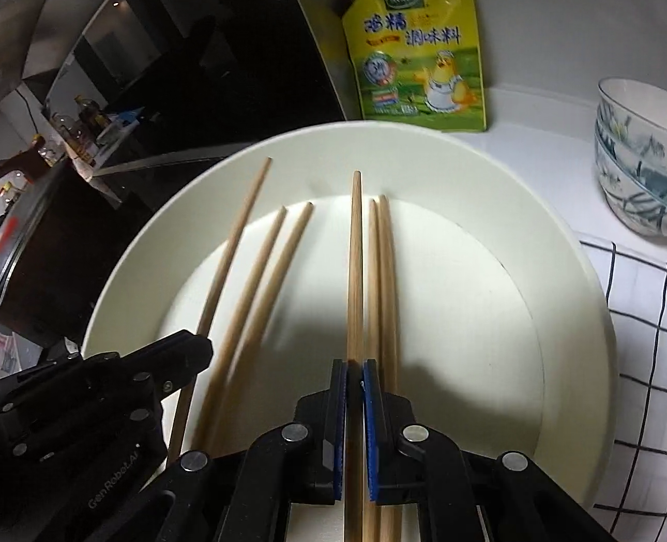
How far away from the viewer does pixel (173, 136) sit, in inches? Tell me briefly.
Pixel (173, 136) is at a depth of 17.1in.

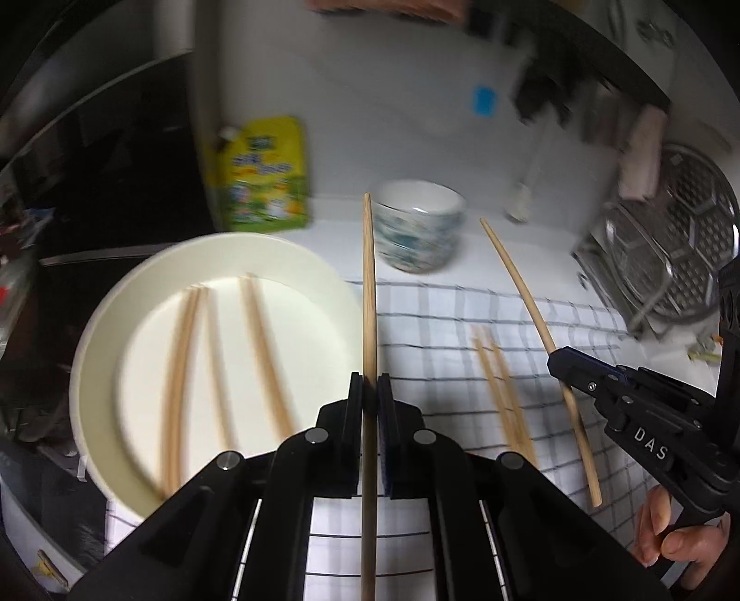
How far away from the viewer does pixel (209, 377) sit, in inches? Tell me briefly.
Pixel (209, 377) is at a depth of 9.1in.

